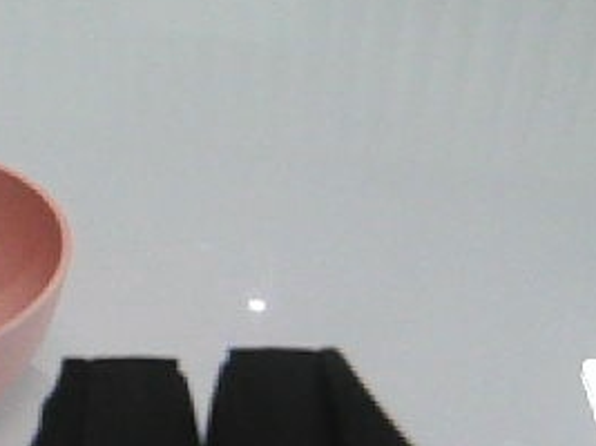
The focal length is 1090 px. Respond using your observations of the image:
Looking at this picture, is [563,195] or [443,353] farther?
[563,195]

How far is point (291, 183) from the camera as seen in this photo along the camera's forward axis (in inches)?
20.95

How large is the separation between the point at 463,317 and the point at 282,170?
0.131 m

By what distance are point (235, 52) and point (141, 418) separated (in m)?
0.580

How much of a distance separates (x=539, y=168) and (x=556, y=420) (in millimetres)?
196

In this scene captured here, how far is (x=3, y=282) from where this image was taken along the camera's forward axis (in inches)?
15.98

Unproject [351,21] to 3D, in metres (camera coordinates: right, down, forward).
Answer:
(0.036, -0.136, 0.736)

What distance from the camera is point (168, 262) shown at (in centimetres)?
46.2

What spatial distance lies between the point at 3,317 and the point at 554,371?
20.8 centimetres

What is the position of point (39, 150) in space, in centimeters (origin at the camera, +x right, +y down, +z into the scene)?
(-12.9, -3.6, 53.4)

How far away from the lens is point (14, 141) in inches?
21.30

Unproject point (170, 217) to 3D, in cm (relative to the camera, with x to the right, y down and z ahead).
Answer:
(-5.8, -0.2, 49.3)

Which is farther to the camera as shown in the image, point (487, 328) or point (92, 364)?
point (487, 328)

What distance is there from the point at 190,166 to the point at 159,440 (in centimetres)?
44.0

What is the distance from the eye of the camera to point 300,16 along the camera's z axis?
736 millimetres

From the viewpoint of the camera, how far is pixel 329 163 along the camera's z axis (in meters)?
0.555

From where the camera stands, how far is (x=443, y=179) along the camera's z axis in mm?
554

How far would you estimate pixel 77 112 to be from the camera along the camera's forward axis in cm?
57.5

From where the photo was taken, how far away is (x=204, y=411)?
0.386 meters

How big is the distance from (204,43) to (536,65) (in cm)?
20.8

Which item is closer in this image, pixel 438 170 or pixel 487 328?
pixel 487 328

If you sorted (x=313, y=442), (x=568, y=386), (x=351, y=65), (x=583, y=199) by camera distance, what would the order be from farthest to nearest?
1. (x=351, y=65)
2. (x=583, y=199)
3. (x=568, y=386)
4. (x=313, y=442)

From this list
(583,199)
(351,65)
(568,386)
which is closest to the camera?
(568,386)
